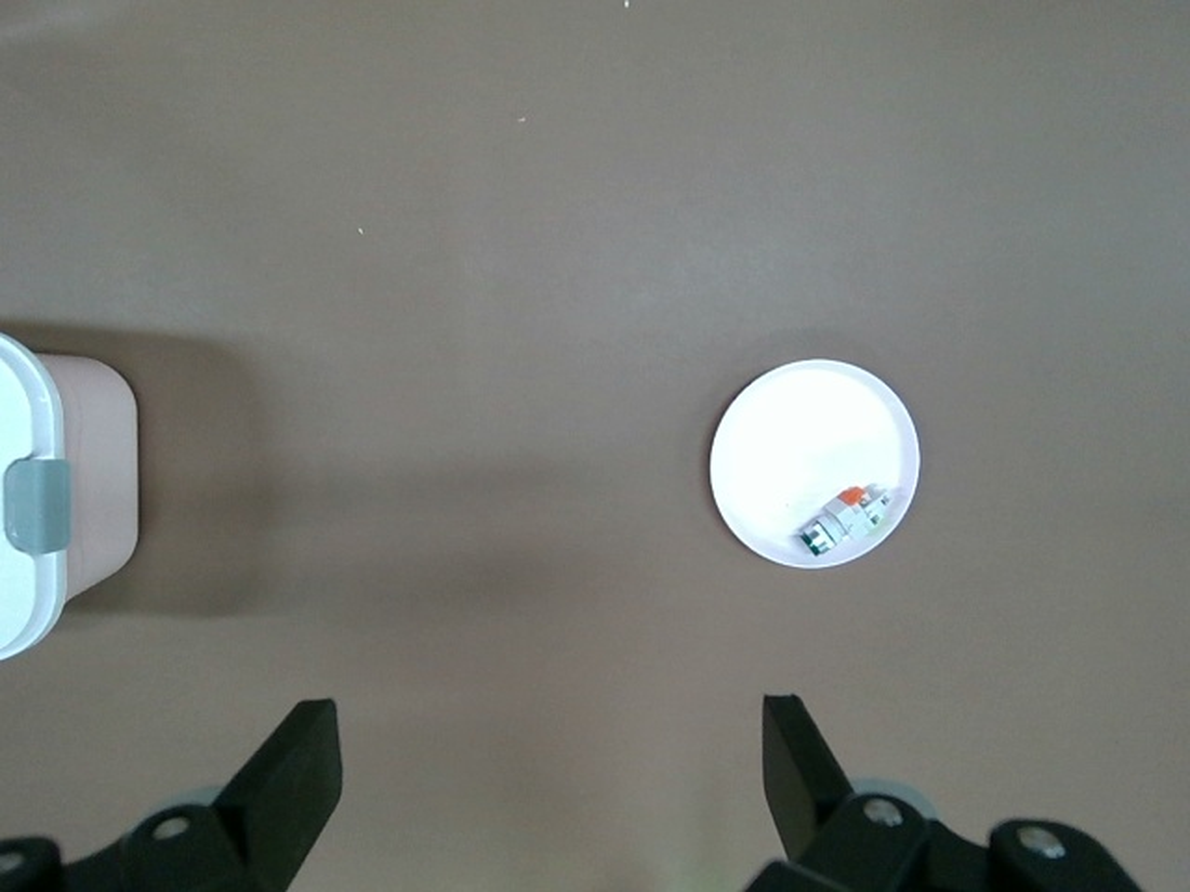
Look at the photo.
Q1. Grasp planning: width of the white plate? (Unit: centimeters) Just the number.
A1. 18.6

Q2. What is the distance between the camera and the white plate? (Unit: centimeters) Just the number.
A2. 63.8

